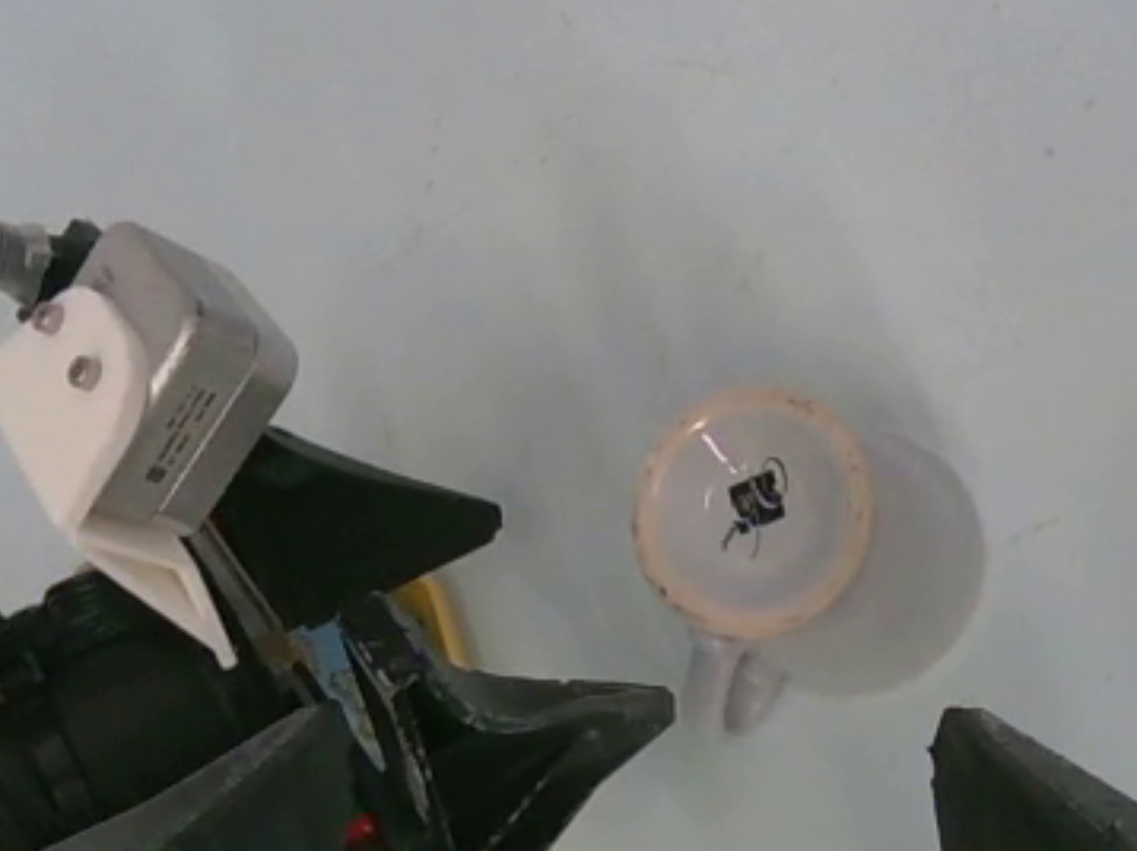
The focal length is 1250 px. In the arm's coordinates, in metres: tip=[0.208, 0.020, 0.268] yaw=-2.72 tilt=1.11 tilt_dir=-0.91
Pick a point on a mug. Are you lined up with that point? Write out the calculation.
Mug: at (814, 544)
Spot straight below the gripper: (1018, 769)
Gap right in the picture ≈ -0.030 m
Gap up in the picture ≈ 0.055 m
Picture right, in the arm's axes = (cos(yaw), sin(yaw)) = (cos(-2.72), sin(-2.72)) = (-0.912, -0.409)
Picture up, in the arm's axes = (-sin(yaw), cos(yaw)) = (0.409, -0.912)
Move = gap right · picture right + gap up · picture up = -0.030 · (-0.912, -0.409) + 0.055 · (0.409, -0.912) = (0.050, -0.038) m
Target = tip + move = (0.208, 0.020) + (0.050, -0.038) = (0.258, -0.018) m
Distance to move = √(0.050² + (-0.038)²) = 0.063 m
Lined up (within 0.02 m)? 0.063 ≥ 0.02, so no
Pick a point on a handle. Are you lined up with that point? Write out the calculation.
Handle: at (732, 687)
Spot straight below the gripper: (1018, 769)
Gap right in the picture ≈ -0.091 m
Gap up in the picture ≈ 0.029 m
Picture right, in the arm's axes = (cos(yaw), sin(yaw)) = (cos(-2.72), sin(-2.72)) = (-0.912, -0.409)
Picture up, in the arm's axes = (-sin(yaw), cos(yaw)) = (0.409, -0.912)
Move = gap right · picture right + gap up · picture up = -0.091 · (-0.912, -0.409) + 0.029 · (0.409, -0.912) = (0.095, 0.011) m
Target = tip + move = (0.208, 0.020) + (0.095, 0.011) = (0.303, 0.031) m
Distance to move = √(0.095² + 0.011²) = 0.096 m
Lined up (within 0.02 m)? 0.096 ≥ 0.02, so no
